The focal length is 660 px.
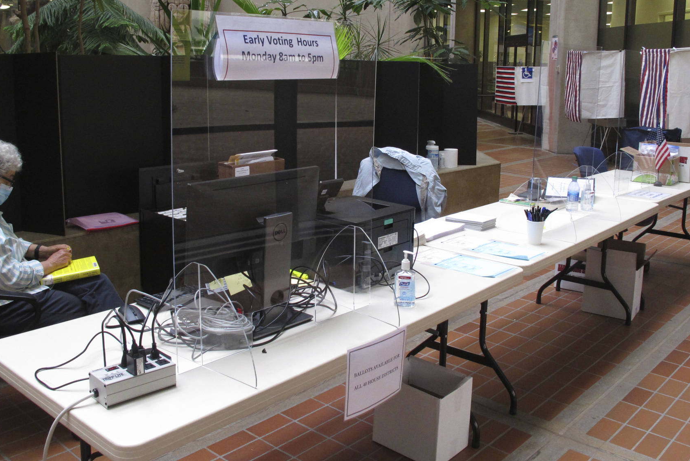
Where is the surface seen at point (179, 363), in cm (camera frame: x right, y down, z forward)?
(-46, 37, 187)

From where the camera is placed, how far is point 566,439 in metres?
2.85

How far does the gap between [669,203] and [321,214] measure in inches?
124

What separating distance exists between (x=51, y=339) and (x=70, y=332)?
7cm

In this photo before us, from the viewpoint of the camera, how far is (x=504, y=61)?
595 inches

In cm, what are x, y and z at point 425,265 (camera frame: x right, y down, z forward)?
(34, 15, 275)

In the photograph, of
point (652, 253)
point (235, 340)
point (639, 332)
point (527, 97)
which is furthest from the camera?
point (527, 97)

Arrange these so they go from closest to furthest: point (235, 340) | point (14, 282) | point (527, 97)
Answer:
point (235, 340) → point (14, 282) → point (527, 97)

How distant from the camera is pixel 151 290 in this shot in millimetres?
3912

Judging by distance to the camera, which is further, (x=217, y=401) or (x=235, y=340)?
(x=235, y=340)

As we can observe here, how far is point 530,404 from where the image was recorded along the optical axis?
3.17 meters

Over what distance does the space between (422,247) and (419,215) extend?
1.28 m

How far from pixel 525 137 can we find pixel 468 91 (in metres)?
7.14

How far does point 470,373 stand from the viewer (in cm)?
343

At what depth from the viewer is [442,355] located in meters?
2.88

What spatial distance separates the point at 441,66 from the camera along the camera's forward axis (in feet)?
21.1

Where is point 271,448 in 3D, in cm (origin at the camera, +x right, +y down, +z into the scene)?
(-31, 90, 276)

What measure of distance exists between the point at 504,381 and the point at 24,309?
2111 mm

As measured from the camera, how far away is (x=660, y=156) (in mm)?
4731

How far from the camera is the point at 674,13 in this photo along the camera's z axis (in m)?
8.31

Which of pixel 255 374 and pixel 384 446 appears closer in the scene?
pixel 255 374

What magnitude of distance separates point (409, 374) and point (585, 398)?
104 centimetres

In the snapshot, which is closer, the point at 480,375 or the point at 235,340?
the point at 235,340
